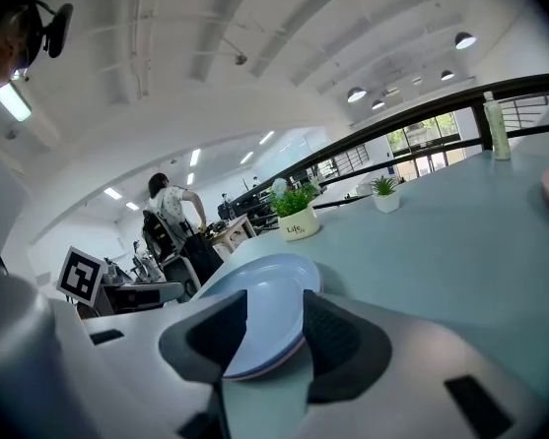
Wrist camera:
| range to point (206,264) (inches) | 43.5 |
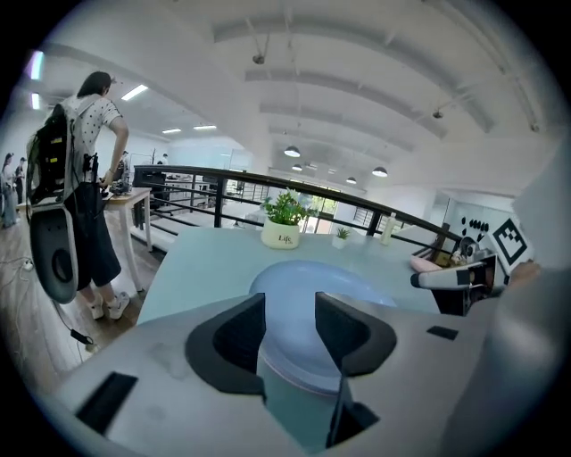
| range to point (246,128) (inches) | 141.1 |
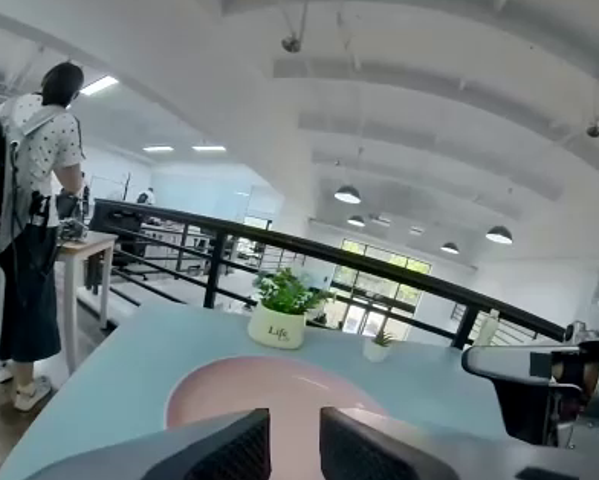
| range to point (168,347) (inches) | 13.0 |
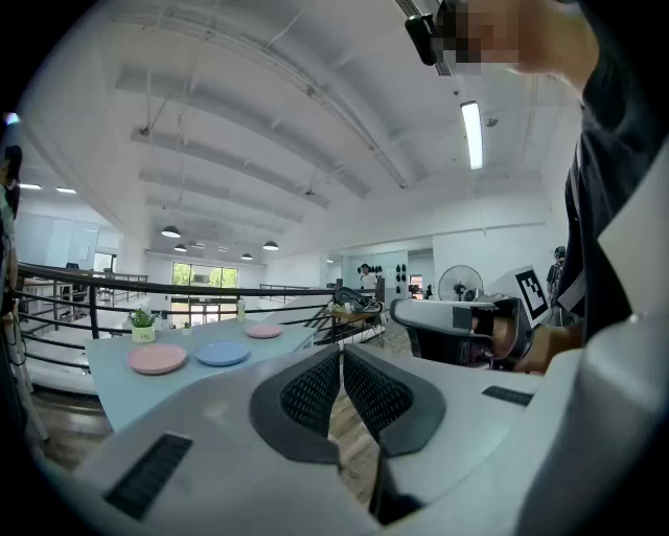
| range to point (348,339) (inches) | 101.3 |
